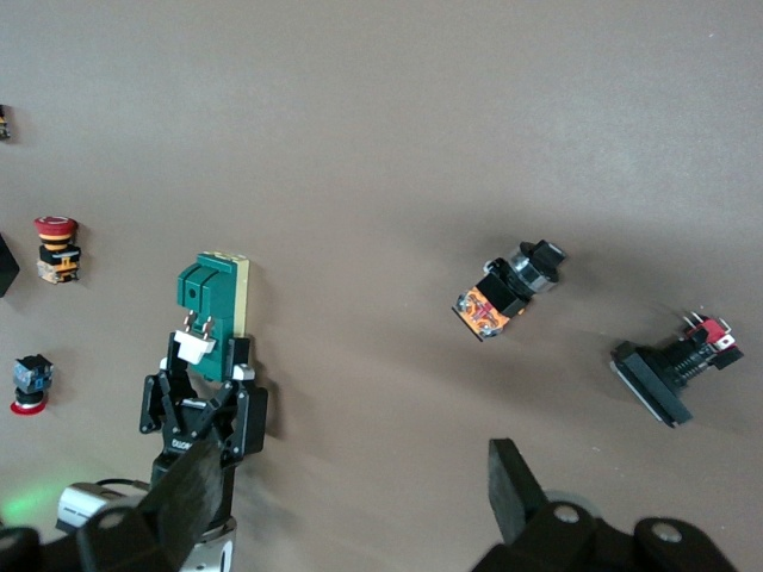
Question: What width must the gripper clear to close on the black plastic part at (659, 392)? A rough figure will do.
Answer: 0.02 m

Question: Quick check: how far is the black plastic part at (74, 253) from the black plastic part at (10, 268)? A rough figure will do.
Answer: 0.15 m

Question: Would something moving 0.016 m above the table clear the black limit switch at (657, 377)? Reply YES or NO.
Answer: NO

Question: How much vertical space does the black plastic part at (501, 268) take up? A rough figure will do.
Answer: 0.03 m

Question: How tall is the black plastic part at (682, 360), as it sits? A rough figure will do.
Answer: 0.02 m

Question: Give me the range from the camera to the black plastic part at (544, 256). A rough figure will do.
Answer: 0.30 m

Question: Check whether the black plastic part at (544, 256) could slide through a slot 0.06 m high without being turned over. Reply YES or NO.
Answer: YES

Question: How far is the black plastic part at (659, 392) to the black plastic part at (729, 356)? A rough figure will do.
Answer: 0.04 m

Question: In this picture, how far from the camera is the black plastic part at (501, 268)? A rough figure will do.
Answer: 0.31 m

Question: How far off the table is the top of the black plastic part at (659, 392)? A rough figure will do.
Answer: 0.03 m

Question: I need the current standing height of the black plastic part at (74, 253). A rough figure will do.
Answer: 0.03 m

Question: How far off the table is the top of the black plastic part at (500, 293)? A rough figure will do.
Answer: 0.03 m

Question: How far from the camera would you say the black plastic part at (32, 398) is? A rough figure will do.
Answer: 0.62 m

